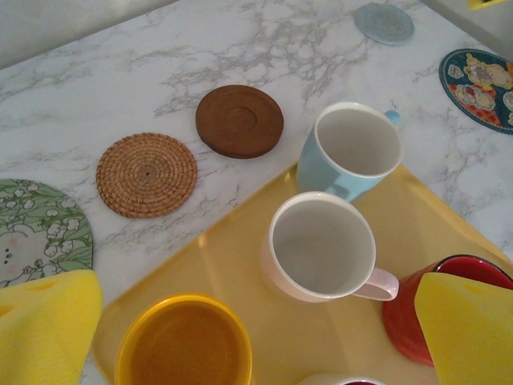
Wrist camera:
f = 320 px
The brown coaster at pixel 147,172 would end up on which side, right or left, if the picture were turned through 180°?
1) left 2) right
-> 2)
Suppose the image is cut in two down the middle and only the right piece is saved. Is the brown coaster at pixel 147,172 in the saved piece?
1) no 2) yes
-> 1)
